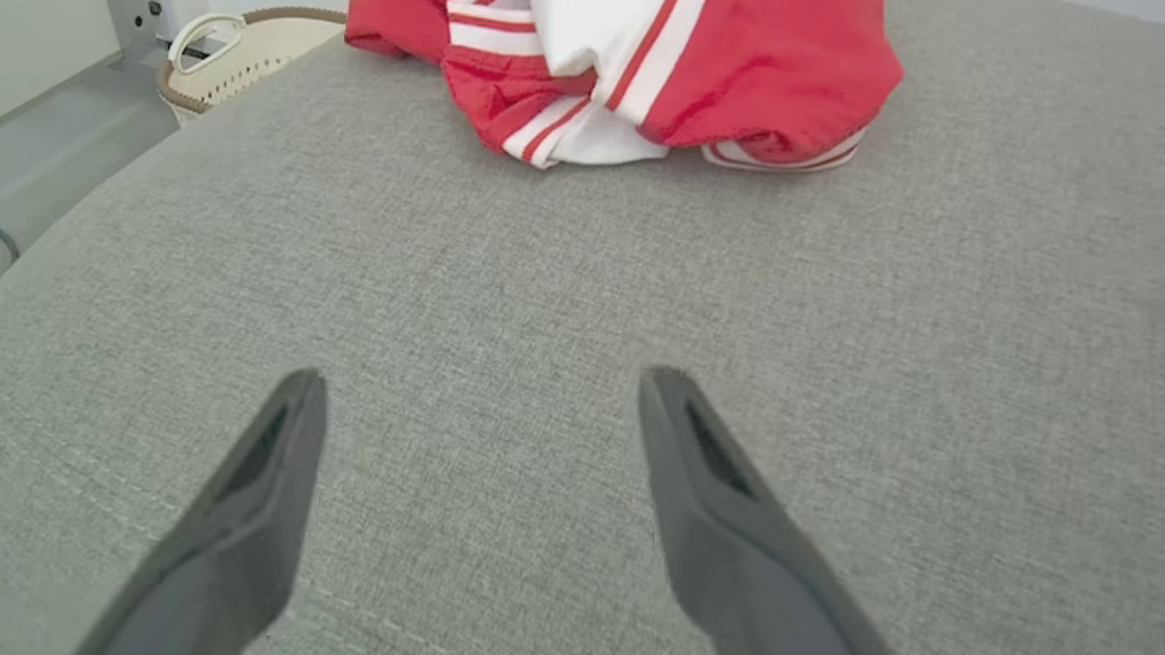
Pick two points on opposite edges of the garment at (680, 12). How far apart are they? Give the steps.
True span ~ 18.8 cm
Endpoints: (349, 12), (881, 12)
Span in the image = 881 - 349 = 532 px
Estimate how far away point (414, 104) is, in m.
0.281
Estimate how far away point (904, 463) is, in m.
0.176
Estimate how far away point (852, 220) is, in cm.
22.4
